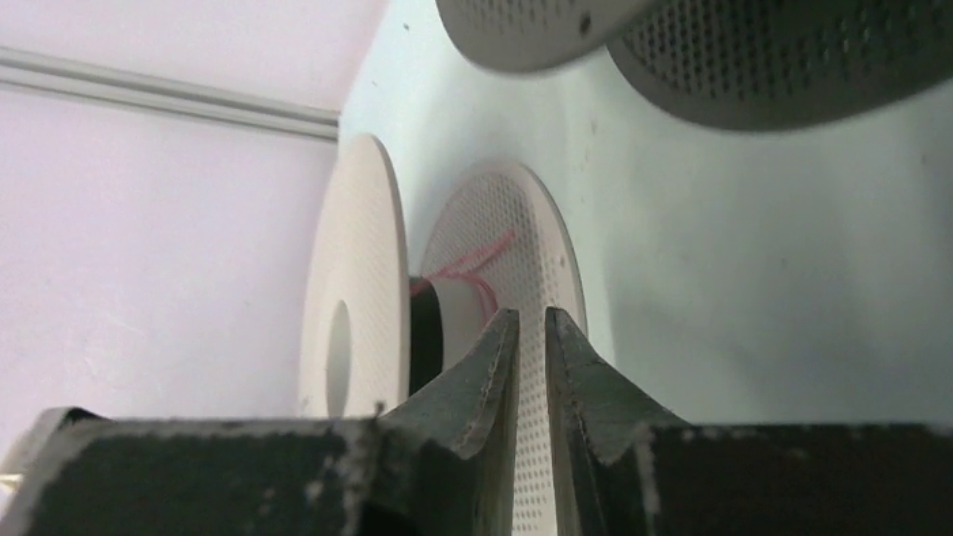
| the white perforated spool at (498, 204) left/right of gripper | left |
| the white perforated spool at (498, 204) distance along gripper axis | 11.1 cm |
